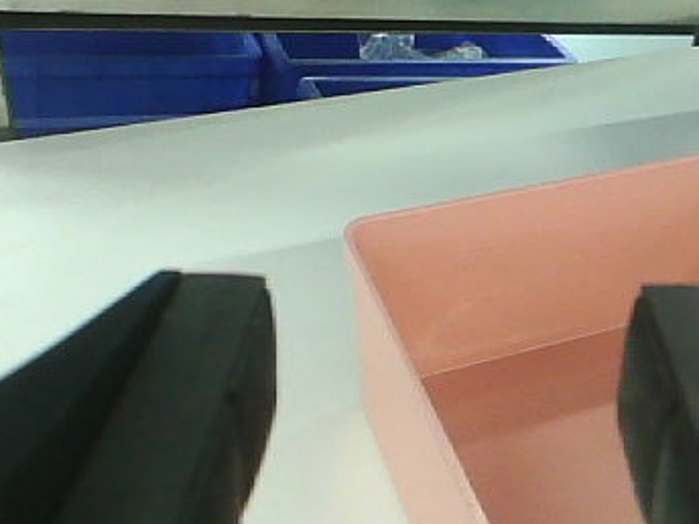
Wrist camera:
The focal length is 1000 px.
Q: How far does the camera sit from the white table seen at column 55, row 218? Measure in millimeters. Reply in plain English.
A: Looking through the camera, the white table seen at column 55, row 218 is about 573 millimetres away.
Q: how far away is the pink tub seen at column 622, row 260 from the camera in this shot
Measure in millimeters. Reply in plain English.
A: The pink tub seen at column 622, row 260 lies at roughly 474 millimetres from the camera.
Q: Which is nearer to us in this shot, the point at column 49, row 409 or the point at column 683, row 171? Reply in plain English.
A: Between the point at column 49, row 409 and the point at column 683, row 171, the one closer to the camera is the point at column 49, row 409.
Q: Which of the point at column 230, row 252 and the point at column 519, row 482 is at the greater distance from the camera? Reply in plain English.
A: In terms of distance to the camera, between the point at column 230, row 252 and the point at column 519, row 482 the larger belongs to the point at column 230, row 252.
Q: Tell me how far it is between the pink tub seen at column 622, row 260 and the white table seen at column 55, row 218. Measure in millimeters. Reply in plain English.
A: The distance of the pink tub seen at column 622, row 260 from the white table seen at column 55, row 218 is about 306 millimetres.
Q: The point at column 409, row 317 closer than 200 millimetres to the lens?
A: No.
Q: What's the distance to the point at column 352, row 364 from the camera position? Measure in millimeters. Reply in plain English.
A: The range from the camera to the point at column 352, row 364 is 500 millimetres.
